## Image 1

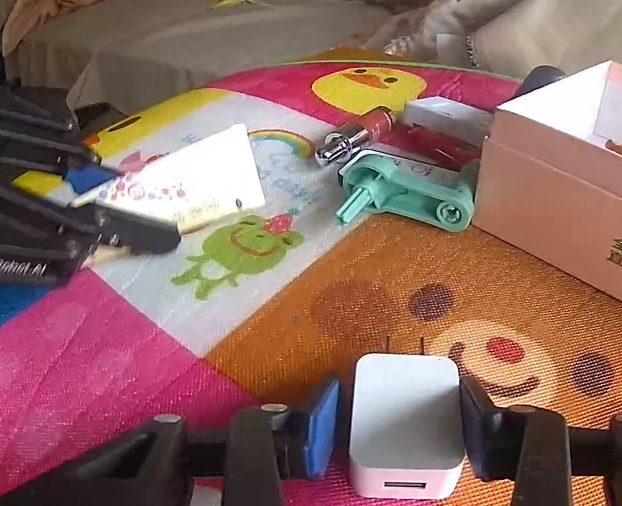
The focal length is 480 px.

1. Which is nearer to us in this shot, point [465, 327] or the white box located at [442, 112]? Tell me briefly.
Point [465, 327] is closest.
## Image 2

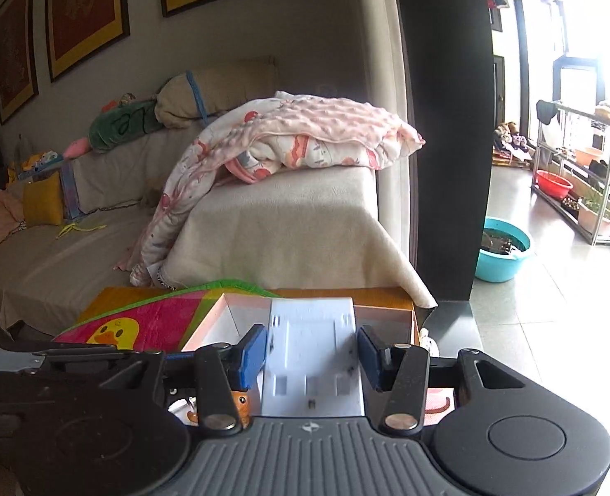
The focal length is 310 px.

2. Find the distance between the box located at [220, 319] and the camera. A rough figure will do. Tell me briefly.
It's roughly 308 mm from the lens.
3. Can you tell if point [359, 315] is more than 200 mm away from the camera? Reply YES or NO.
YES
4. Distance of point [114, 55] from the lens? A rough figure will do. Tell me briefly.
Close to 1055 mm.
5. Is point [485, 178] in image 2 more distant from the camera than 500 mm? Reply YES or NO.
YES
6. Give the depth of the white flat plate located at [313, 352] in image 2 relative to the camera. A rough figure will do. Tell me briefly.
Estimated at 121 mm.
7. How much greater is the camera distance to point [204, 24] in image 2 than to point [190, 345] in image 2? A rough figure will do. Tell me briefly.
Point [204, 24] in image 2 is farther by 692 mm.
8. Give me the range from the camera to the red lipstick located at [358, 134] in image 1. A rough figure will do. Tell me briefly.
The depth is 304 mm.
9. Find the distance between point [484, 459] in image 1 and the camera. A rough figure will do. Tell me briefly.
It's roughly 93 mm from the lens.
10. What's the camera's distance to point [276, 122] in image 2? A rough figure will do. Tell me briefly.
Looks like 373 mm.
